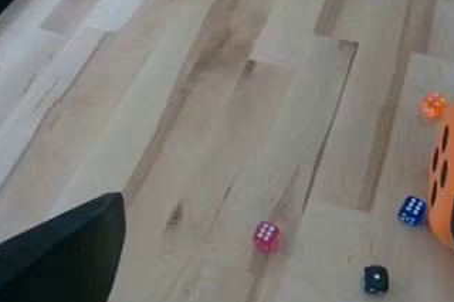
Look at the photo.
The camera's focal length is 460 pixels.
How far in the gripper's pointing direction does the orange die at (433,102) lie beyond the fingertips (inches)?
9 inches

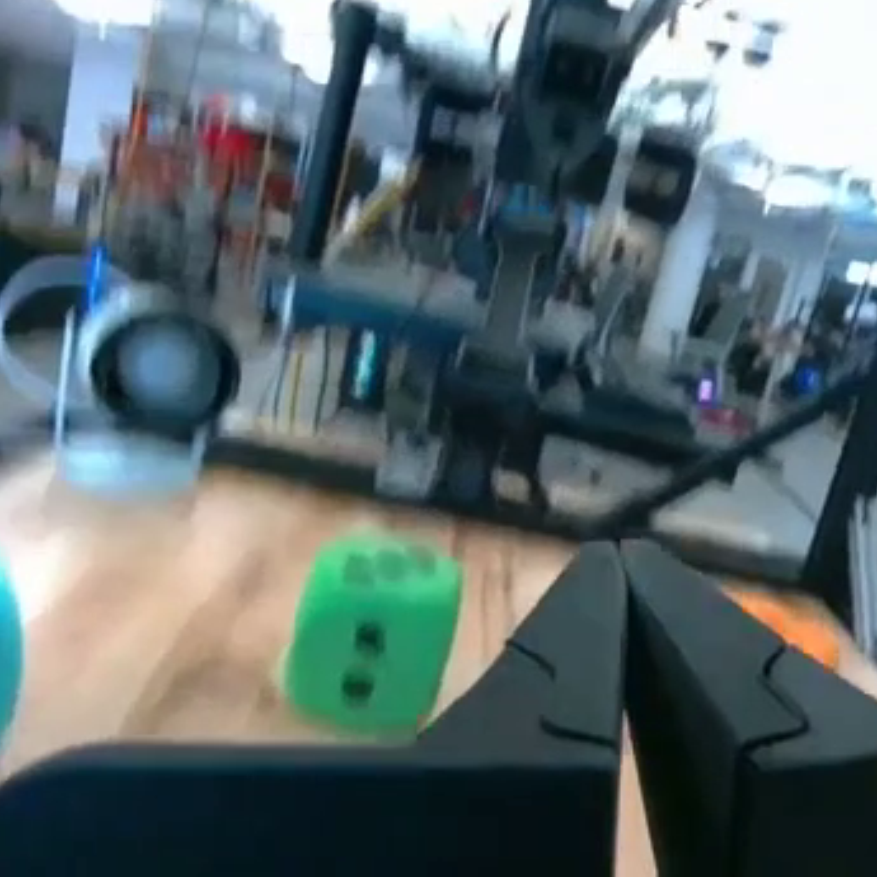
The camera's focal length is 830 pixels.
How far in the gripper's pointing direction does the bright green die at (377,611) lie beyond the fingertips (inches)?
10 inches

